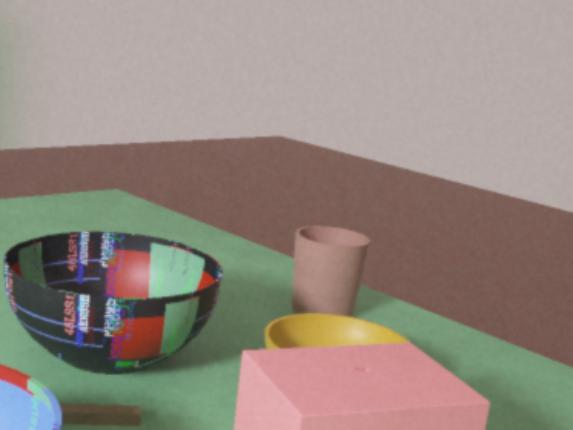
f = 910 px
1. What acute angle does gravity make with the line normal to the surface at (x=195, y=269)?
Around 82°
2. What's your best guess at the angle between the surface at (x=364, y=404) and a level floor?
Around 2°
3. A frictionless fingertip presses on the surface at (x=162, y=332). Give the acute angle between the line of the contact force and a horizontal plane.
Around 17°
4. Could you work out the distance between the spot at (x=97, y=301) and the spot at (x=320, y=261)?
Around 271 millimeters
